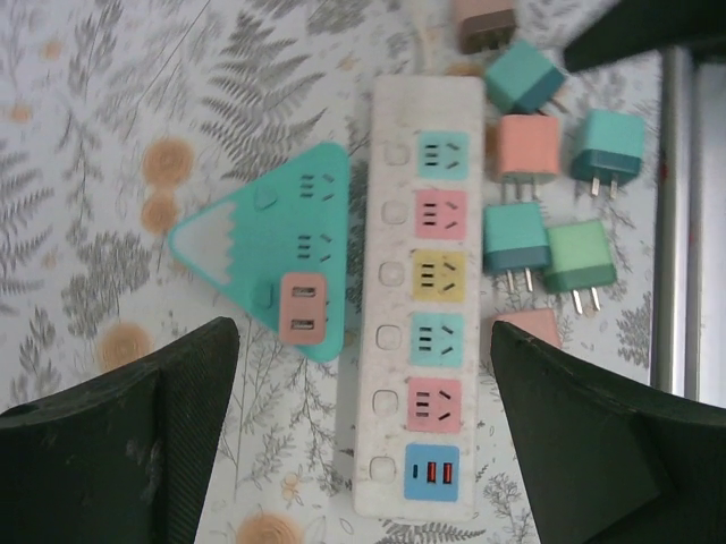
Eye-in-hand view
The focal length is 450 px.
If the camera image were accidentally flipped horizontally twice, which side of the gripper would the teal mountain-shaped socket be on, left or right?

Left

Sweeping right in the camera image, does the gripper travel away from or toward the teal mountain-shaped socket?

Away from

